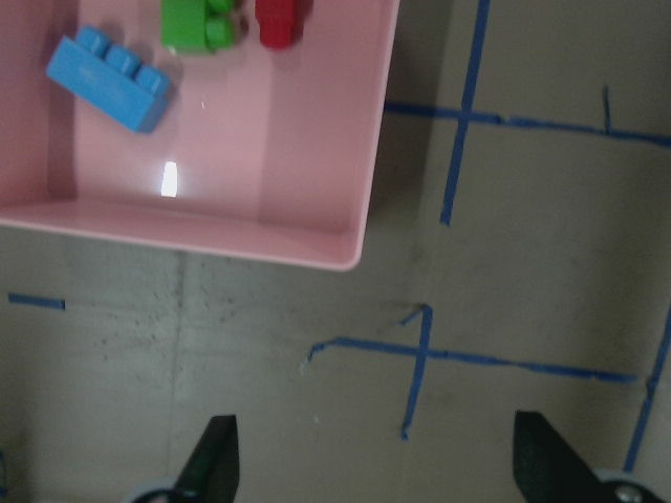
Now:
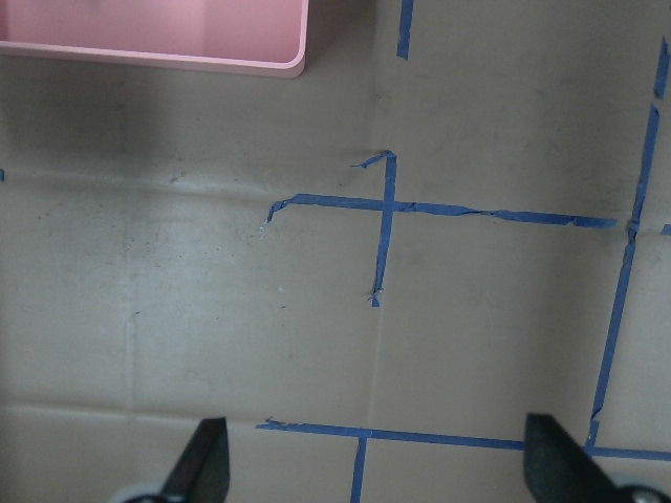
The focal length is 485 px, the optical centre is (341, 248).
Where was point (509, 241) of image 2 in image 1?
[533, 390]
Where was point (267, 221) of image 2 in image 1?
[308, 359]
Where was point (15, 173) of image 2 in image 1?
[74, 305]
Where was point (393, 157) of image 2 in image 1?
[430, 311]
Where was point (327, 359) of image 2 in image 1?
[356, 483]
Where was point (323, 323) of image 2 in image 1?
[354, 451]
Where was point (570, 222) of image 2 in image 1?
[593, 376]
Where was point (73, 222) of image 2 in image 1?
[127, 350]
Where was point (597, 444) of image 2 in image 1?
out of view
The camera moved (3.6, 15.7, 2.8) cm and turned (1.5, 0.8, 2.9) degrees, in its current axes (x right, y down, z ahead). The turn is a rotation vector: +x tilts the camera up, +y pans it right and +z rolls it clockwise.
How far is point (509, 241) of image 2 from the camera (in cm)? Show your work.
Match in image 1: (533, 390)
Lens distortion: small
Corrected for the turn = (533, 390) rotated by (-1.5, -0.8, -2.9) degrees = (534, 393)
Disparity in y = 393 − 241 = 152 px
Pixels from centre = 393 − 248 = 145 px
Depth = (focal length × move down − pixels from centre × move ahead) / disparity = (485 × 15.7 − 145 × 2.8) / 152 = (7614.5 − 406) / 152 = 7208.5 / 152 = 47.4 cm
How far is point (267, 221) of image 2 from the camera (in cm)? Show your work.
Match in image 1: (308, 359)
Lens distortion: small
Corrected for the turn = (308, 359) rotated by (-1.5, -0.8, -2.9) degrees = (307, 374)
Disparity in y = 374 − 221 = 153 px
Pixels from centre = 374 − 248 = 126 px
Depth = (focal length × move down − pixels from centre × move ahead) / disparity = (485 × 15.7 − 126 × 2.8) / 153 = (7614.5 − 352.8) / 153 = 7261.7 / 153 = 47.5 cm
